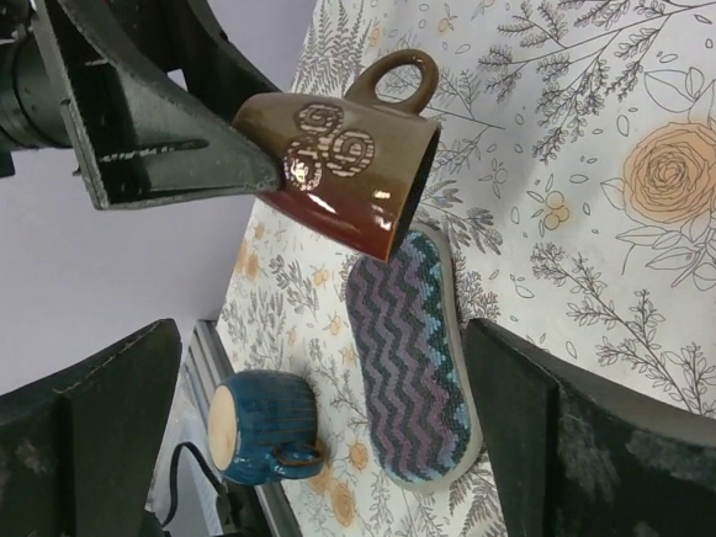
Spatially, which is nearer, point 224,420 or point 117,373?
point 117,373

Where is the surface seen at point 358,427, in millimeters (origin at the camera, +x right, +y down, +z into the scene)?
(-1, 108, 362)

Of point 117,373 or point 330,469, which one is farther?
point 330,469

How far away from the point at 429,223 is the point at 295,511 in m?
0.257

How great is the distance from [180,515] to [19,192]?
414 mm

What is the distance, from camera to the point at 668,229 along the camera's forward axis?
210mm

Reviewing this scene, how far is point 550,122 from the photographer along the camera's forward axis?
0.851 ft

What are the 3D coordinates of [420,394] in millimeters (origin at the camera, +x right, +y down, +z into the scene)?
(33, 67, 286)

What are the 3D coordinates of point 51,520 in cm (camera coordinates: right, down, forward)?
(-4.7, 3.9, 7.8)

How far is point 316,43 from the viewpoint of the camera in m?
0.477

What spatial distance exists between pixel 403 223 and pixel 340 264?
18.0 centimetres

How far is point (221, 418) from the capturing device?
1.313 feet

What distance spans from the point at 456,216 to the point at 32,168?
422 mm

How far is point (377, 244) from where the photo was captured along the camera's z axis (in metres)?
0.223

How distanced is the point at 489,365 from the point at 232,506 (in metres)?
0.432

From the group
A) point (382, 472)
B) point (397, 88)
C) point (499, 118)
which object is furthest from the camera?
point (397, 88)

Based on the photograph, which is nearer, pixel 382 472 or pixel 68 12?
pixel 68 12

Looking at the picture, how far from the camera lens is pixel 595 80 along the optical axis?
0.795 ft

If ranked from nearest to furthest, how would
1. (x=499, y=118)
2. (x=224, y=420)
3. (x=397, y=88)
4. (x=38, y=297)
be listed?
(x=499, y=118)
(x=397, y=88)
(x=224, y=420)
(x=38, y=297)

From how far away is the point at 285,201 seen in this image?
0.772ft

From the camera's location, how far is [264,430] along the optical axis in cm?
37.8

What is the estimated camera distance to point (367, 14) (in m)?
0.407

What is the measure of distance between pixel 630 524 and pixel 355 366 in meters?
0.303
